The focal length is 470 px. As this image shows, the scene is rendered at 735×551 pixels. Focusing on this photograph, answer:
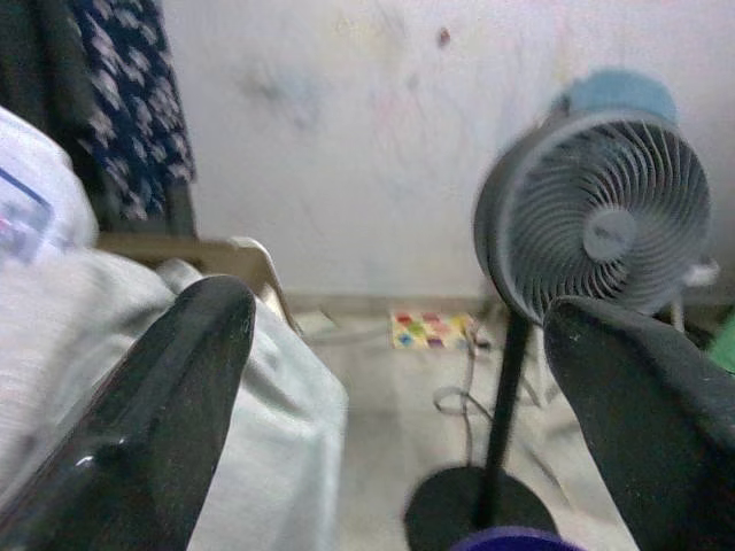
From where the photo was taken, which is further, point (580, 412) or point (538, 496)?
point (538, 496)

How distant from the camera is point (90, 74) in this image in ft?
2.482

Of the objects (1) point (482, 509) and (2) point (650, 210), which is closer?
(2) point (650, 210)

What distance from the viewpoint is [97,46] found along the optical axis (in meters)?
0.773

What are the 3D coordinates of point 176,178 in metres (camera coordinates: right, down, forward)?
(-0.452, -0.225, 1.092)

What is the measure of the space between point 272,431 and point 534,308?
1.329 feet

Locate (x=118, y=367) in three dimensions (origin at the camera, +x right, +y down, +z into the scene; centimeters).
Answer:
(-3.6, 1.3, 6.7)

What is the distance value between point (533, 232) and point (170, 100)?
0.890 meters

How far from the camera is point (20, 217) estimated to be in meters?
0.276

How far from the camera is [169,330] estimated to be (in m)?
0.074

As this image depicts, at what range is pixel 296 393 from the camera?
0.800 feet

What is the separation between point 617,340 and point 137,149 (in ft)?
3.038

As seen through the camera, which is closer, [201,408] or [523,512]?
[201,408]

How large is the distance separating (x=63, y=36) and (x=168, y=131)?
333 millimetres

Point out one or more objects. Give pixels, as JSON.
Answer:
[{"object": "pale wall", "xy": [345, 125]}]

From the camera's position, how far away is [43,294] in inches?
7.63

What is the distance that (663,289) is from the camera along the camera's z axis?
55.0cm

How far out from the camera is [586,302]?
0.306 feet
